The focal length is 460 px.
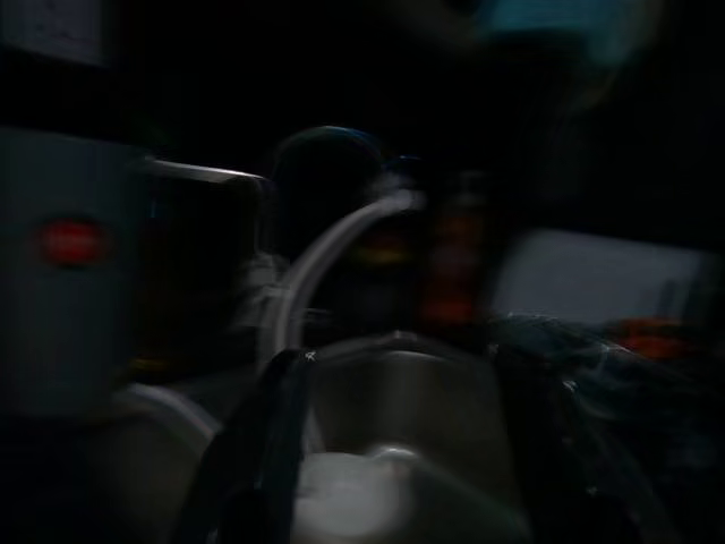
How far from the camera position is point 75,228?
1.110 ft

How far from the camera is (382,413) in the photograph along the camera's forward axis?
677 mm

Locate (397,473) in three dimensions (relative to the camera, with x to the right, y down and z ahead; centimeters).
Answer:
(4.4, 28.8, 65.4)

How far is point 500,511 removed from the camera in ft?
1.932

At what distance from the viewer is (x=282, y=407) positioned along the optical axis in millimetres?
84

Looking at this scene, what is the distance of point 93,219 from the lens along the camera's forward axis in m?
0.348

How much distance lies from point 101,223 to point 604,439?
0.377 metres

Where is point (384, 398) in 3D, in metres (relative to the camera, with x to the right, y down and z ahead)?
(0.027, 0.185, 0.673)

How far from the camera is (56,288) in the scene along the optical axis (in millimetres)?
339

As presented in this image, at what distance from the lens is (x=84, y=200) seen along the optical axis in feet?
1.115

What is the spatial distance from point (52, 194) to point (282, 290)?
19.5cm

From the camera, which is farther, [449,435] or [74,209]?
[449,435]

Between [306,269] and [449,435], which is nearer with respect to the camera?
[306,269]

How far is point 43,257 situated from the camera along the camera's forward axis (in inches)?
12.98

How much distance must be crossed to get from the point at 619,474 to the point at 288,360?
0.203ft

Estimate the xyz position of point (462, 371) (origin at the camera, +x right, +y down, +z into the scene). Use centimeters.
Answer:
(13.3, 13.7, 63.3)

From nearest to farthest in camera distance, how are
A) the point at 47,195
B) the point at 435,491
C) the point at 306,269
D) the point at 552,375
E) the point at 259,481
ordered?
the point at 259,481 → the point at 552,375 → the point at 47,195 → the point at 306,269 → the point at 435,491

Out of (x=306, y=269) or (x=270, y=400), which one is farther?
(x=306, y=269)

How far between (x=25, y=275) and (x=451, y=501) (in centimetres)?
54.5

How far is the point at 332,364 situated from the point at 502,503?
0.287m

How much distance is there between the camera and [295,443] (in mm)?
85

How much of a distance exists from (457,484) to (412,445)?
8.3cm

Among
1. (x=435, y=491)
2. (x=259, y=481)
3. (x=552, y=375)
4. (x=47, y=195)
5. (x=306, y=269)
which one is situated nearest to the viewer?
(x=259, y=481)
